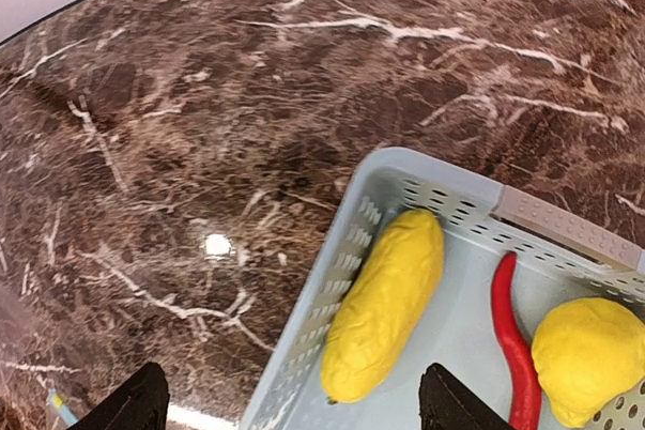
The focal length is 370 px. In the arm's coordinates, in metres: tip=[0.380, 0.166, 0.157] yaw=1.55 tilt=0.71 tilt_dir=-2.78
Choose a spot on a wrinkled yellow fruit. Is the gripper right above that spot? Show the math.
Wrinkled yellow fruit: at (380, 312)
Spot straight below the gripper: (349, 334)
Offset right in the image ≈ 0.017 m
Offset up in the image ≈ 0.011 m
Image right, in the arm's axes = (cos(yaw), sin(yaw)) = (cos(1.55), sin(1.55)) = (0.021, 1.000)
Image up, in the arm's axes = (-sin(yaw), cos(yaw)) = (-1.000, 0.021)
Move = offset right · image right + offset up · image up = 0.017 · (0.021, 1.000) + 0.011 · (-1.000, 0.021) = (-0.011, 0.017) m
Target = tip + move = (0.380, 0.166) + (-0.011, 0.017) = (0.369, 0.183) m
Length of the move = √((-0.011)² + 0.017²) = 0.02025 m
Lined up (within 0.02 m)? 0.02025 ≥ 0.02, so no
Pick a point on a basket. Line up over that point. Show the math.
Basket: at (572, 259)
Spot straight below the gripper: (349, 334)
Offset right in the image ≈ 0.124 m
Offset up in the image ≈ 0.033 m
Image right, in the arm's axes = (cos(yaw), sin(yaw)) = (cos(1.55), sin(1.55)) = (0.021, 1.000)
Image up, in the arm's axes = (-sin(yaw), cos(yaw)) = (-1.000, 0.021)
Move = offset right · image right + offset up · image up = 0.124 · (0.021, 1.000) + 0.033 · (-1.000, 0.021) = (-0.030, 0.125) m
Target = tip + move = (0.380, 0.166) + (-0.030, 0.125) = (0.350, 0.291) m
Length of the move = √((-0.030)² + 0.125²) = 0.129 m
Already lined up (within 0.02 m)? 0.129 ≥ 0.02, so no
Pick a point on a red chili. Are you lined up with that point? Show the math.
Red chili: at (527, 397)
Spot straight below the gripper: (349, 334)
Offset right in the image ≈ 0.108 m
Offset up in the image ≈ -0.051 m
Image right, in the arm's axes = (cos(yaw), sin(yaw)) = (cos(1.55), sin(1.55)) = (0.021, 1.000)
Image up, in the arm's axes = (-sin(yaw), cos(yaw)) = (-1.000, 0.021)
Move = offset right · image right + offset up · image up = 0.108 · (0.021, 1.000) + (-0.051) · (-1.000, 0.021) = (0.053, 0.107) m
Target = tip + move = (0.380, 0.166) + (0.053, 0.107) = (0.433, 0.273) m
Length of the move = √(0.053² + 0.107²) = 0.119 m
Lined up (within 0.02 m)? 0.119 ≥ 0.02, so no
